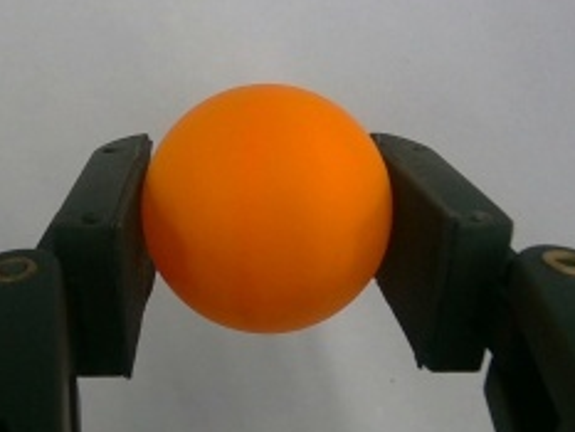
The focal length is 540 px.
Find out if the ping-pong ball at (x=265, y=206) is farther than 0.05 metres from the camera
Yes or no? Yes.
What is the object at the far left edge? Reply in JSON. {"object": "dark gripper finger"}
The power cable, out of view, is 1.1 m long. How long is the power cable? The power cable is 1.1 m long.
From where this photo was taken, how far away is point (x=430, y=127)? About 0.178 metres.
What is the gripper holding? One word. Ball
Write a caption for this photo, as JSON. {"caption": "An orange ball between two dark gripper jaws against a pale background"}
